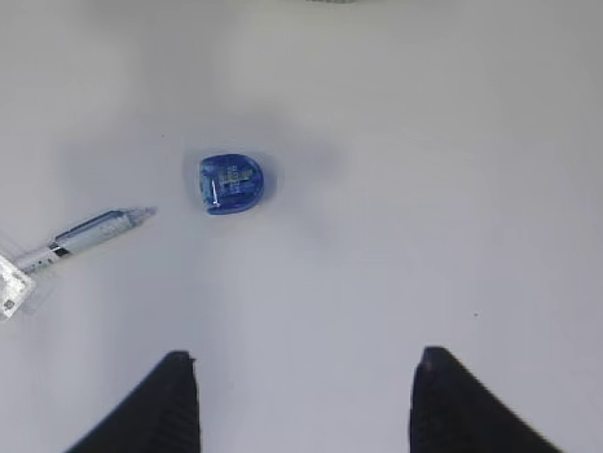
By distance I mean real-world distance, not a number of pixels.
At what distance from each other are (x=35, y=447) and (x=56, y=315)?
0.260 feet

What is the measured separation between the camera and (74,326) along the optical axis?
39.9 centimetres

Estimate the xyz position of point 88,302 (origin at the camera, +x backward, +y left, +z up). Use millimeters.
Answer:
(-401, 134, -48)

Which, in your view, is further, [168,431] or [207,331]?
[207,331]

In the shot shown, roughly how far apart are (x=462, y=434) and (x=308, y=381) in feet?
1.045

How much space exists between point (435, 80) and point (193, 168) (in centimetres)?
17.4

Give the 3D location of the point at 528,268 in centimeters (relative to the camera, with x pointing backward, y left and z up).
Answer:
(-41.6, -14.9, -2.8)

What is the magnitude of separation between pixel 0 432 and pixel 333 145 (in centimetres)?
27.3

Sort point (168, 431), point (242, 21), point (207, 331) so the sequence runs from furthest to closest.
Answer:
point (242, 21), point (207, 331), point (168, 431)

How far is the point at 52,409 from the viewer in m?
0.390

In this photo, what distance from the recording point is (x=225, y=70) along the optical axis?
1.411ft

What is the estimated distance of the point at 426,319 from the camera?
408 millimetres

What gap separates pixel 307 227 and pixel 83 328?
0.154 metres

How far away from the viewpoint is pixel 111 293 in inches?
15.86

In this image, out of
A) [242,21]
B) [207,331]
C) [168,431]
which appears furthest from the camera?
[242,21]

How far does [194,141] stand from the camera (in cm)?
42.1

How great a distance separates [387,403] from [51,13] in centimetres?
33.8

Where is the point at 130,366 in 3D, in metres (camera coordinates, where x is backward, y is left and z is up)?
(-0.396, 0.107, -0.087)

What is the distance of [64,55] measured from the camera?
0.427 m

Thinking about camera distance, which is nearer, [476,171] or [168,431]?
[168,431]

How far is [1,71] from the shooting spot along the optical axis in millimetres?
424

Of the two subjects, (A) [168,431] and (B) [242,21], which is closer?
(A) [168,431]

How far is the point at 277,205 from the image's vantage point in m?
0.416
